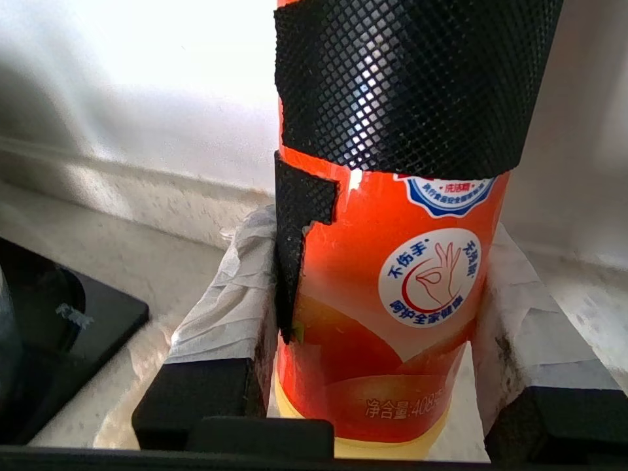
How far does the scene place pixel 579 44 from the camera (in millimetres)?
126

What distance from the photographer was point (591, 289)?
159 millimetres

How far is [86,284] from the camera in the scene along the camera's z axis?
0.903 feet

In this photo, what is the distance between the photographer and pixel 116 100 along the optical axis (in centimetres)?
26.6

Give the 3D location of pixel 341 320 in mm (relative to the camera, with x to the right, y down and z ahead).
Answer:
(6, 20, 98)

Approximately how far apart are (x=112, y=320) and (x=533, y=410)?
0.23 metres

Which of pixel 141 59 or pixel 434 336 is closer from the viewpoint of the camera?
pixel 434 336

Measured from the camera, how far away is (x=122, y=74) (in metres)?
0.25

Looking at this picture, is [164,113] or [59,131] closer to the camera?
[164,113]

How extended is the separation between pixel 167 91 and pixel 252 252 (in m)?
0.16

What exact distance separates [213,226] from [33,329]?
0.12 m

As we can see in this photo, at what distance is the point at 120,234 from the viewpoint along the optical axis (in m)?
0.32

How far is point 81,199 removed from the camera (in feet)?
1.16

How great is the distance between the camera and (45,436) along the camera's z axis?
0.665 ft

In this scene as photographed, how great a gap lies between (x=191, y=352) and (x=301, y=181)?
4.2cm

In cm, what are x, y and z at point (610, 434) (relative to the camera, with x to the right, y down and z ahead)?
(5.1, 3.4, 6.9)

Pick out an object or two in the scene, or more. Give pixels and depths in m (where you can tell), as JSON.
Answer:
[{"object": "black slab", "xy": [72, 314], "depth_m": 0.255}, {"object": "orange-labelled yellow detergent bottle", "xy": [392, 288]}]
